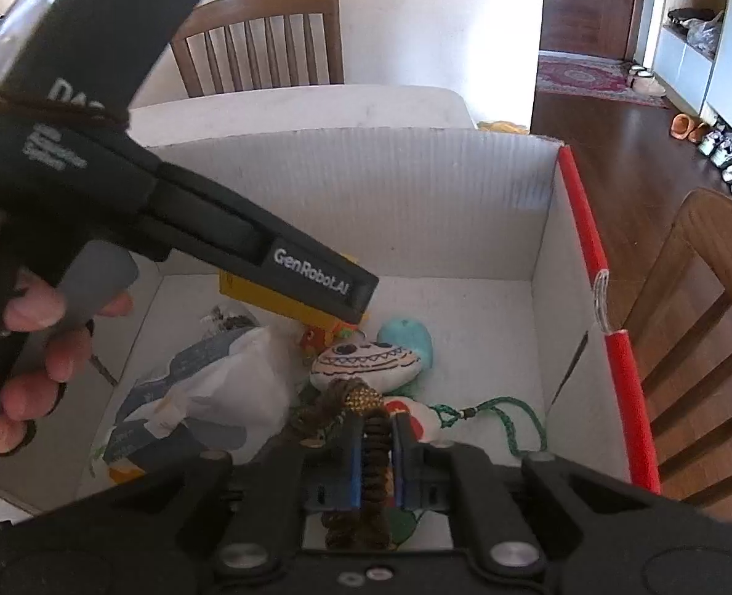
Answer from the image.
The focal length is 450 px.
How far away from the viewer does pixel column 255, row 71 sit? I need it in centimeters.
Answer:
111.5cm.
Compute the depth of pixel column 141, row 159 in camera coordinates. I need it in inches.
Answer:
3.9in.
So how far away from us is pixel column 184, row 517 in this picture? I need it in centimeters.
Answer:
6.3cm.
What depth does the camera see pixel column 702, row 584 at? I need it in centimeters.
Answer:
3.9cm.
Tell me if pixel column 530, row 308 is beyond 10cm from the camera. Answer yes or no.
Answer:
Yes.
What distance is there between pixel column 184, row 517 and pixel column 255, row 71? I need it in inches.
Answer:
49.8in.
